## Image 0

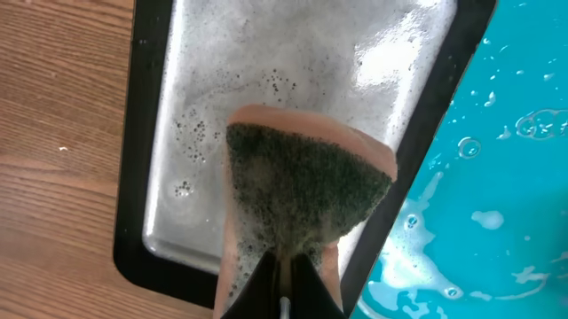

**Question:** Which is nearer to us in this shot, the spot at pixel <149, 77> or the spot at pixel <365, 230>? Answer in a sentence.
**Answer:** That would be the spot at pixel <149, 77>.

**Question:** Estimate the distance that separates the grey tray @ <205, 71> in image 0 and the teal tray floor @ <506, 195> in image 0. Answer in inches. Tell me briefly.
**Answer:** Approximately 9.3 inches.

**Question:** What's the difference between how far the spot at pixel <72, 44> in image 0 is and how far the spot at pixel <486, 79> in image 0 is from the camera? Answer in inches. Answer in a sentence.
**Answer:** The spot at pixel <72, 44> in image 0 sits 1.1 inches further back.

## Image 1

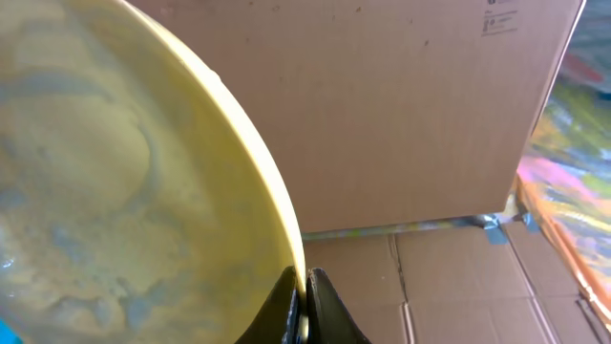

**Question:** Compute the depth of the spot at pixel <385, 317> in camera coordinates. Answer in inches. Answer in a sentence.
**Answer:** That's 23.2 inches.

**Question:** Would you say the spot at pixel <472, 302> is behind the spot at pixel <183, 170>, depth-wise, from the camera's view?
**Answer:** yes

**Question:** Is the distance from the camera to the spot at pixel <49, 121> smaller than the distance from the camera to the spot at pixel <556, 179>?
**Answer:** yes

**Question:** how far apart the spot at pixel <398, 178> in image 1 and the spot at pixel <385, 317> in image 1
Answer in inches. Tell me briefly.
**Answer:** 10.6 inches or so.

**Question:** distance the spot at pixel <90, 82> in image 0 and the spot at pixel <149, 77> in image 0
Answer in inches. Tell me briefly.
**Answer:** Somewhere around 2.7 inches.

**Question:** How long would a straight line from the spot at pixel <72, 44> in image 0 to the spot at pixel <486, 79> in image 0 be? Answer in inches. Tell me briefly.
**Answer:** roughly 11.7 inches

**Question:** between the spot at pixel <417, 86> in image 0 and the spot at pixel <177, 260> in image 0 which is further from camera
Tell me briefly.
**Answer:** the spot at pixel <177, 260> in image 0

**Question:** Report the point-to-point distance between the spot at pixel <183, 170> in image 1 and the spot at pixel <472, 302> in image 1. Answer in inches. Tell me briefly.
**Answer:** Estimated: 24.4 inches.

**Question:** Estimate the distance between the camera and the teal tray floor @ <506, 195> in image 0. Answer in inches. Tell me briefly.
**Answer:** Looks like 8.2 inches.

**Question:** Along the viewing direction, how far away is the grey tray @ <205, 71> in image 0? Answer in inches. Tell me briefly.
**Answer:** 8.0 inches from the camera.

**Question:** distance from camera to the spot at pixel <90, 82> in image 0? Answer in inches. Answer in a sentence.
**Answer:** It's 8.8 inches away.

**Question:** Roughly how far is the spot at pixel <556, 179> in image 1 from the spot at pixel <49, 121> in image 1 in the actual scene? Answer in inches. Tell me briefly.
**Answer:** Somewhere around 31.2 inches.

